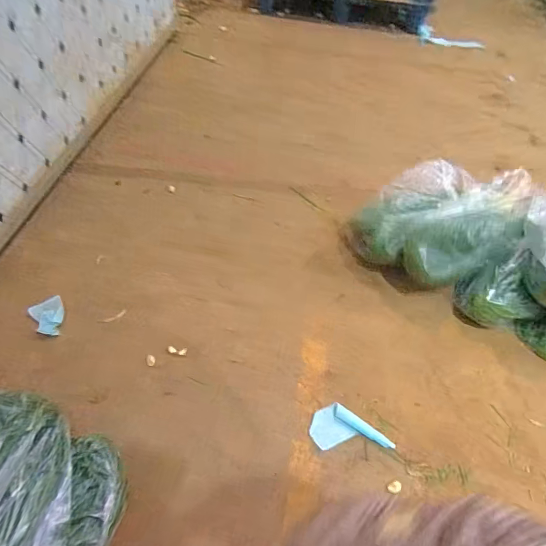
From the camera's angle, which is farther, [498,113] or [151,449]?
[498,113]

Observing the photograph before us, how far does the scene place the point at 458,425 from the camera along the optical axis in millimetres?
783

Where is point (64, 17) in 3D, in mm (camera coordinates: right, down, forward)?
(-524, -632, 1106)

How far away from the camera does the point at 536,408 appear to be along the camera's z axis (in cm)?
82.4

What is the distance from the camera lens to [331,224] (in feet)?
3.803

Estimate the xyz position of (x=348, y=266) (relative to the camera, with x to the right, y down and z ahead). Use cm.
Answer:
(19.3, -0.8, 104.5)

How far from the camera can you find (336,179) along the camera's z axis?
54.63 inches

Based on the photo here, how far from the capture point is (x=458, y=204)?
40.06 inches

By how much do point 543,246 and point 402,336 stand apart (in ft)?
1.167

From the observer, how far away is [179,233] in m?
1.118

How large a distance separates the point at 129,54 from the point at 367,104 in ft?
3.003

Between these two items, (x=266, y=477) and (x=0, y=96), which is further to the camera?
(x=0, y=96)

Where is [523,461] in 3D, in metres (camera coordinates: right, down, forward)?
(0.482, 0.365, 0.747)

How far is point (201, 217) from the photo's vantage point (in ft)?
3.868

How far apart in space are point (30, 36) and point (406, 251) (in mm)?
996

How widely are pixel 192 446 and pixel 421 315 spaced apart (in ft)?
1.952

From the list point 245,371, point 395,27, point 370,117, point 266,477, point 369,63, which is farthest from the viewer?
point 395,27

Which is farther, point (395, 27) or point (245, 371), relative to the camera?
point (395, 27)

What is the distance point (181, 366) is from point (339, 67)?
4.959 ft

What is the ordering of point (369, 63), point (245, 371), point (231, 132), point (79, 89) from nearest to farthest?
point (245, 371) < point (79, 89) < point (231, 132) < point (369, 63)

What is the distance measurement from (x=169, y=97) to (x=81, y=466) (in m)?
1.356

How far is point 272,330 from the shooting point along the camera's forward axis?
0.898 meters

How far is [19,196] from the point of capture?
101.4 centimetres
